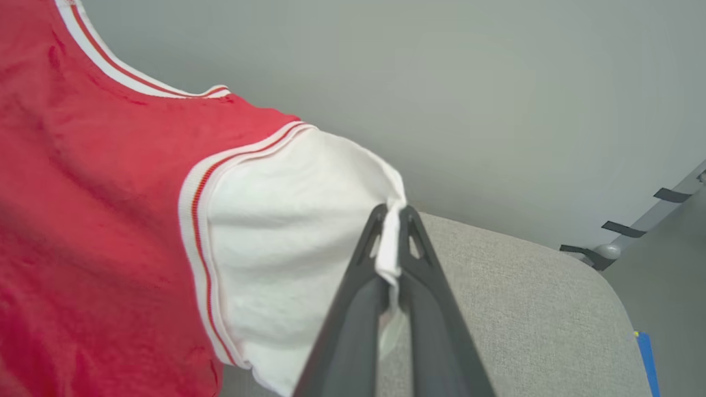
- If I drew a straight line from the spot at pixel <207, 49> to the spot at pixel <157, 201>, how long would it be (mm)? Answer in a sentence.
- In the real scene, the spot at pixel <207, 49> and the spot at pixel <157, 201> are separated by 467 millimetres, point to point.
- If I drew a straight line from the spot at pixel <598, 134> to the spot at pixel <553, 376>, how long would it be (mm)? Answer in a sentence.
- In the real scene, the spot at pixel <598, 134> and the spot at pixel <553, 376> are separated by 307 millimetres, point to point.
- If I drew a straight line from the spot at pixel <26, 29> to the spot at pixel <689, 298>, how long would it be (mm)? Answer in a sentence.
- In the real scene, the spot at pixel <26, 29> and the spot at pixel <689, 298> are separated by 1257 millimetres, point to point.
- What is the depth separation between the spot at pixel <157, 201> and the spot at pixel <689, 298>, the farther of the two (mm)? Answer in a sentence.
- Relative to the spot at pixel <157, 201>, the spot at pixel <689, 298> is further back by 626 millimetres.
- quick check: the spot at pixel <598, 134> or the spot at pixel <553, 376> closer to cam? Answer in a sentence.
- Between the spot at pixel <598, 134> and the spot at pixel <553, 376>, the lens is nearest to the spot at pixel <553, 376>.
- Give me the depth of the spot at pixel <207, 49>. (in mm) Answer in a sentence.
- The scene depth at the spot at pixel <207, 49> is 533 millimetres.
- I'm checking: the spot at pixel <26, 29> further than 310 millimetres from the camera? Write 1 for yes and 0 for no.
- 0
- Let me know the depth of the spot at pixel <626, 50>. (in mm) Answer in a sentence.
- The depth of the spot at pixel <626, 50> is 327 millimetres.
